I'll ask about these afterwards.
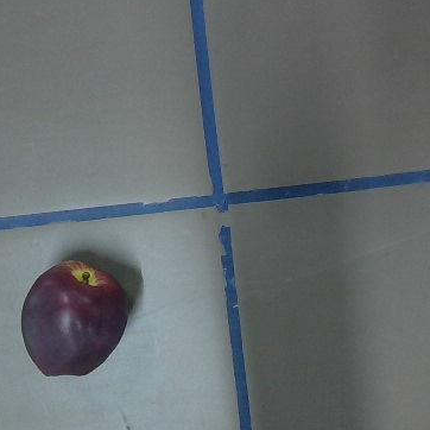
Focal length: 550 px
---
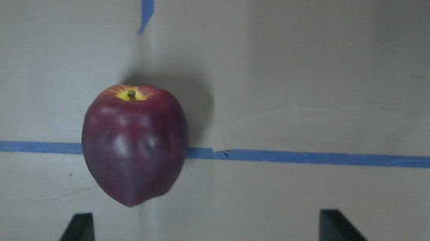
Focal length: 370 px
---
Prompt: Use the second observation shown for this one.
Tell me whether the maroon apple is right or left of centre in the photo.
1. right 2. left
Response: 2

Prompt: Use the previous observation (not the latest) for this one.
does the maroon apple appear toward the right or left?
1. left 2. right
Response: 1

